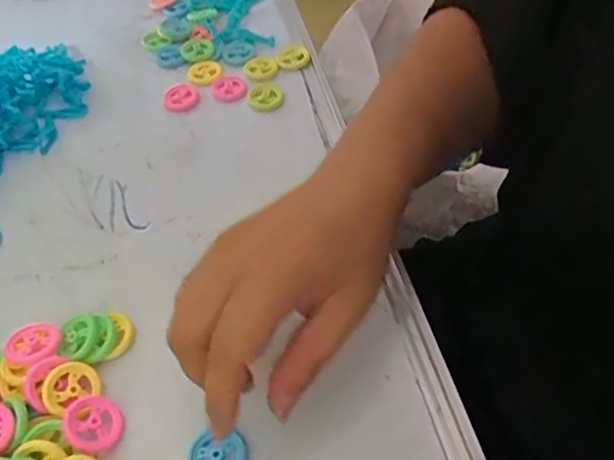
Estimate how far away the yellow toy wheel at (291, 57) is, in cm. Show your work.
Edge pixels: (276, 57), (310, 57)
Actual size ≈ 3.1 cm
Apparent size = 310 - 276 = 34 px
Focal length ≈ 580 px
Distance = focal length × actual size / apparent size = 580 × 3.1 / 34 = 52.9 cm
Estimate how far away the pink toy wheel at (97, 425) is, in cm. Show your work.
Edge pixels: (62, 424), (124, 424)
Actual size ≈ 3.2 cm
Apparent size = 124 - 62 = 62 px
Distance = focal length × actual size / apparent size = 580 × 3.2 / 62 = 29.9 cm
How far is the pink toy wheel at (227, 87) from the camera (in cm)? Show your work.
Edge pixels: (211, 88), (247, 88)
Actual size ≈ 3.1 cm
Apparent size = 247 - 211 = 36 px
Distance = focal length × actual size / apparent size = 580 × 3.1 / 36 = 49.9 cm
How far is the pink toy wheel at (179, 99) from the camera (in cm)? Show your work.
Edge pixels: (163, 98), (199, 98)
Actual size ≈ 3.1 cm
Apparent size = 199 - 163 = 36 px
Distance = focal length × actual size / apparent size = 580 × 3.1 / 36 = 49.9 cm
